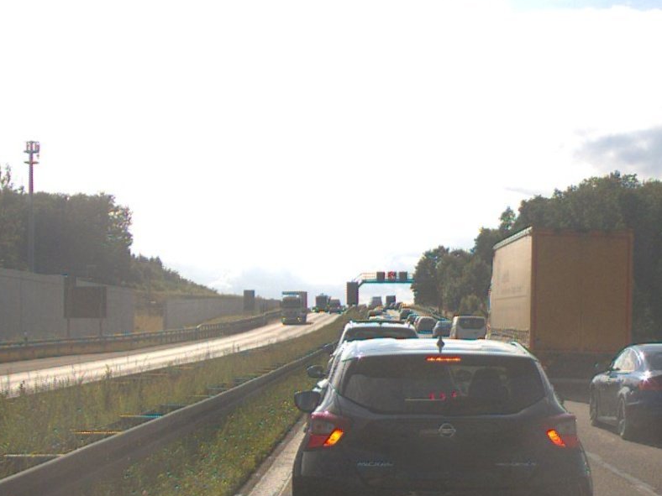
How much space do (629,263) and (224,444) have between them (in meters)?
20.7

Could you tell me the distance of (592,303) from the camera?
33.3 metres

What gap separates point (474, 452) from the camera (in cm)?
744

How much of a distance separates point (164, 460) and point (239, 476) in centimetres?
112

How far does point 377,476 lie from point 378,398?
0.42 m

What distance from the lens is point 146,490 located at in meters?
10.4

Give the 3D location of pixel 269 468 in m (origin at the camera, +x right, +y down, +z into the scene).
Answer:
(-0.69, 2.36, 15.24)

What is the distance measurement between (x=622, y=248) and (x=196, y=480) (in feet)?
75.4

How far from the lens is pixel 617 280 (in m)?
33.3

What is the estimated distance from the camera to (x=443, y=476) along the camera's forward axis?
7399 mm

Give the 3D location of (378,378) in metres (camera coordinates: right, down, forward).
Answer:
(0.27, 0.70, 7.62)

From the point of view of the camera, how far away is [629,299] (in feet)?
109

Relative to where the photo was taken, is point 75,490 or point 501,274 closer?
point 75,490

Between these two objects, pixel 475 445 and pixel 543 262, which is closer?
pixel 475 445

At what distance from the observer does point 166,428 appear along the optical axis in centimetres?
1249

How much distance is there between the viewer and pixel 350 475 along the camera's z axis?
749 centimetres

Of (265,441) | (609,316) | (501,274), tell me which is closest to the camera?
(265,441)

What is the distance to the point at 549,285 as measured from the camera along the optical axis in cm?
3337

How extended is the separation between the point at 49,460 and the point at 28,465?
0.20 m

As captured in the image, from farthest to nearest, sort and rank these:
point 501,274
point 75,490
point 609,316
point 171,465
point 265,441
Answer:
point 501,274 > point 609,316 > point 265,441 > point 171,465 > point 75,490

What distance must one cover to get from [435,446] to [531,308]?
86.6ft

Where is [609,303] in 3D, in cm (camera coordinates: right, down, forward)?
(692, 131, 3331)

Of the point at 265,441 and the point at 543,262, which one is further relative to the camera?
the point at 543,262
